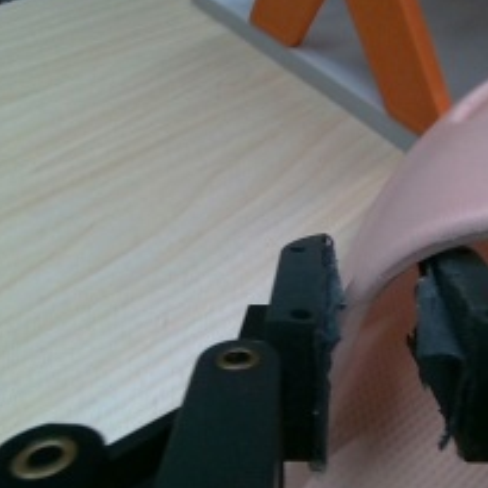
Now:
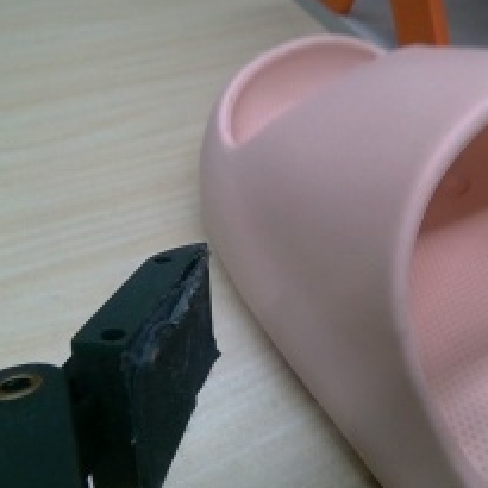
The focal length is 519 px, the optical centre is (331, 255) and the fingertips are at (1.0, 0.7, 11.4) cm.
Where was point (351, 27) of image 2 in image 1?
[306, 61]
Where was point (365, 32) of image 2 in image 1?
[325, 65]
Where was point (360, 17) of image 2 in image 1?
[316, 47]
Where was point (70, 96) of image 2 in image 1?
out of view
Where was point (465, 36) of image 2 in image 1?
[449, 51]
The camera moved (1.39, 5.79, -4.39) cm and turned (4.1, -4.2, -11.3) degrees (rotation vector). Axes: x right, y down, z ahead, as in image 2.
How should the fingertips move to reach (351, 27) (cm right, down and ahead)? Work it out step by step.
Match in image 1: (306, 61)
Lens distortion: small
With the camera's turn undone = (306, 61) rotated by (-4.1, 4.2, 11.3) degrees = (378, 104)
Parallax in y = 104 − 27 = 77 px
Pixels from centre = 104 − 255 = -151 px
Depth = (focal length × move down − pixels from centre × move ahead) / parallax = (519 × 5.79 − (-151) × (-4.39)) / 77 = (3005.01 − 662.89) / 77 = 2342.12 / 77 = 30.4 cm
Right of the camera = (x − centre x) × depth / focal length = (351 − 331) × 30.4 / 519 = 1.2 cm
Down from the camera = (y − centre y) × depth / focal length = (27 − 255) × 30.4 / 519 = -13.4 cm
From the fingertips = (right, down, depth) − fingertips = (1.2, -13.4, 30.4) − (1.0, 0.7, 11.4) = (0.2, -14.1, 19.0) cm
Is that point where the fingertips would close? no
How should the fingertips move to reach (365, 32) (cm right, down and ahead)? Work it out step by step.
Match in image 1: (325, 65)
Lens distortion: small
With the camera's turn undone = (325, 65) rotated by (-4.1, 4.2, 11.3) degrees = (396, 111)
Parallax in y = 111 − 32 = 79 px
Pixels from centre = 111 − 255 = -144 px
Depth = (focal length × move down − pixels from centre × move ahead) / parallax = (519 × 5.79 − (-144) × (-4.39)) / 79 = (3005.01 − 632.16) / 79 = 2372.85 / 79 = 30.0 cm
Right of the camera = (x − centre x) × depth / focal length = (365 − 331) × 30.0 / 519 = 2.0 cm
Down from the camera = (y − centre y) × depth / focal length = (32 − 255) × 30.0 / 519 = -12.9 cm
From the fingertips = (right, down, depth) − fingertips = (2.0, -12.9, 30.0) − (1.0, 0.7, 11.4) = (1.0, -13.6, 18.6) cm
Is that point where the fingertips would close? no
